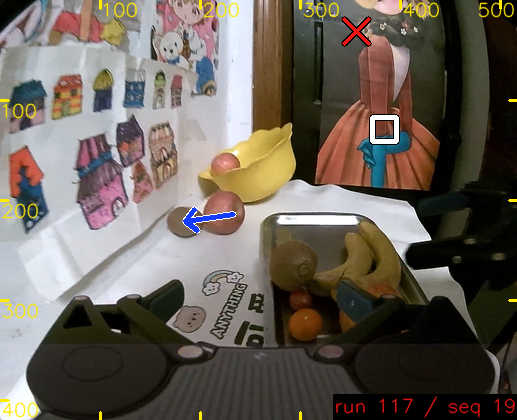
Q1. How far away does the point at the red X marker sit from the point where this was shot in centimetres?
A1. 62.0 cm

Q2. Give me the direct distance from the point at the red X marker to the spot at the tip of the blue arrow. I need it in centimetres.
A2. 89.2 cm

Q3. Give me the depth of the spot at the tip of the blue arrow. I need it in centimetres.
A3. 37.3 cm

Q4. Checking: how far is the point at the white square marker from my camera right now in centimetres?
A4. 80.6 cm

